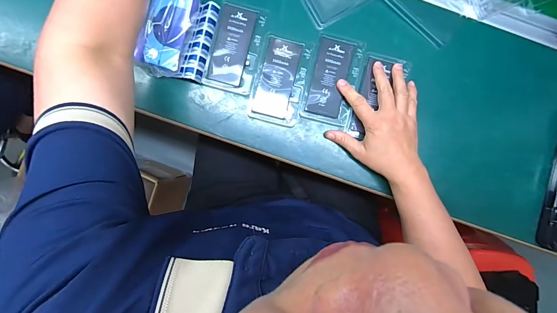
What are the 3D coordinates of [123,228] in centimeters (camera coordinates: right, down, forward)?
(-11.2, 5.2, 21.2)

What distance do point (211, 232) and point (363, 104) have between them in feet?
0.898

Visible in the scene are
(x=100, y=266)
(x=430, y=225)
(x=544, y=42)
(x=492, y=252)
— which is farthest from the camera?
(x=492, y=252)

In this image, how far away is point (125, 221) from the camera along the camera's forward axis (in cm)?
22.0

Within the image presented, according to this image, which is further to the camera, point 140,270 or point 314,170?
point 314,170

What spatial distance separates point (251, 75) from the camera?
43.8 centimetres

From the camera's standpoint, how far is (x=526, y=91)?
0.470m

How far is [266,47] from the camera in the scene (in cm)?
43.3

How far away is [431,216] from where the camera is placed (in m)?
0.406

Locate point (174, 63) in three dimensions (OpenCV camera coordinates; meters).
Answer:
(-0.148, -0.132, 0.418)

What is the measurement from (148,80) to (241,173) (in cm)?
27.2

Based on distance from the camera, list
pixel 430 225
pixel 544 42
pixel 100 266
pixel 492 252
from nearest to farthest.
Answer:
pixel 100 266
pixel 430 225
pixel 544 42
pixel 492 252

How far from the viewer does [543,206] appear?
1.475 feet

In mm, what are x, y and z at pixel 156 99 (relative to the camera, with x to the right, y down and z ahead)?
(-190, -89, 458)

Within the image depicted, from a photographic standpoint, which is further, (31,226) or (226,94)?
(226,94)

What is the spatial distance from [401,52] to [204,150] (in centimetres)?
42.3

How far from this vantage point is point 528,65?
1.506 feet

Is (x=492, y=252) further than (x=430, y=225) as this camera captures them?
Yes

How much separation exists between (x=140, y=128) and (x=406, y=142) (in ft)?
3.542

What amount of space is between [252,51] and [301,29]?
0.081 meters

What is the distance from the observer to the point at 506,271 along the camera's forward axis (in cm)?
70.6

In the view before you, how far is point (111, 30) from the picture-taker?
0.303 meters

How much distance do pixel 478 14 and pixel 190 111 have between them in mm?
461
